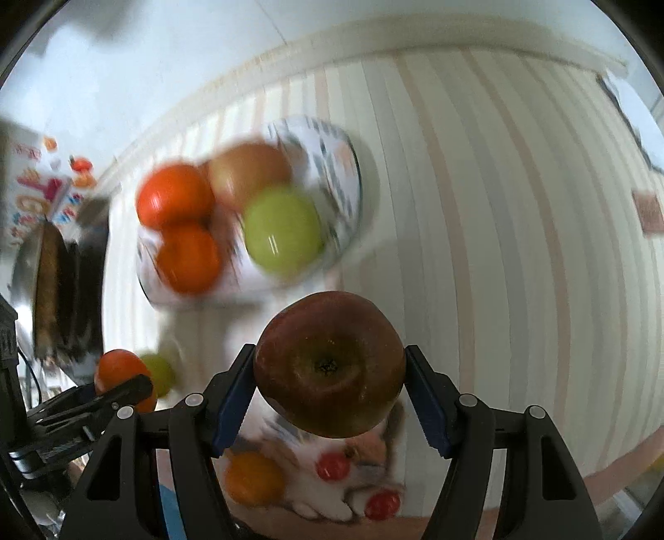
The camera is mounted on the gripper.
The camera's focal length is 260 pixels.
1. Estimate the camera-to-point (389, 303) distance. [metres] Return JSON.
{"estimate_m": 0.180}
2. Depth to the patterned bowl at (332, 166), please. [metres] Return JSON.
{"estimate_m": 0.192}
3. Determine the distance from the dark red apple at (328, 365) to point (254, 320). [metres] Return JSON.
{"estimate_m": 0.146}
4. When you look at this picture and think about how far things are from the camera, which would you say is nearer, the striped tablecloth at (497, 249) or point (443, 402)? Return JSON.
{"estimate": "point (443, 402)"}
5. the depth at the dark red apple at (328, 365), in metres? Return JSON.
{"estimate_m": 0.085}
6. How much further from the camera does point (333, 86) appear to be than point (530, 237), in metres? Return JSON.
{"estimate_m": 0.074}
